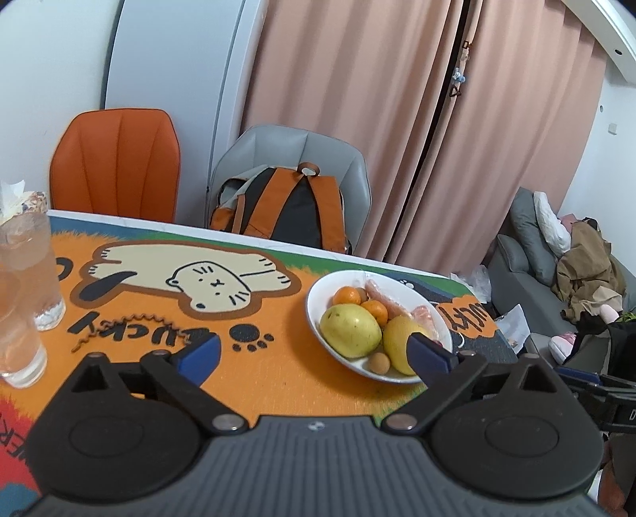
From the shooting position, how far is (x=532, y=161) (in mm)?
1583

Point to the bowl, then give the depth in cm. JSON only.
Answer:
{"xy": [318, 290], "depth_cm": 39.6}

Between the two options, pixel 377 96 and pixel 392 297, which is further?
pixel 377 96

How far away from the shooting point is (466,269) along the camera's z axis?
202.9 centimetres

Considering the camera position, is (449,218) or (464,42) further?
(449,218)

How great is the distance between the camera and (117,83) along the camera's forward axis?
760 mm

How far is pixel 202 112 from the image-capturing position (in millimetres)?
905

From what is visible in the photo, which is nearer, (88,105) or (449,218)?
(88,105)

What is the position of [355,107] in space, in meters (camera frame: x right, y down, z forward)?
(0.210, -0.809, 1.364)

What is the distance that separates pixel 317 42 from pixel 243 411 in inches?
60.71

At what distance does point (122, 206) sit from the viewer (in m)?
0.881

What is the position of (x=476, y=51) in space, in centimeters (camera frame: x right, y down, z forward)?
(91.3, -120.3, 114.9)

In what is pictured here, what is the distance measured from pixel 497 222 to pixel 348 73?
56.77 inches

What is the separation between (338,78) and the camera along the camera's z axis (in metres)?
1.275

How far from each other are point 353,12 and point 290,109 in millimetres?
641

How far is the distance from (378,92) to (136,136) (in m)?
1.162

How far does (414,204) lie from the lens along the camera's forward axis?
1.660 meters

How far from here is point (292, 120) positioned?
139.6cm
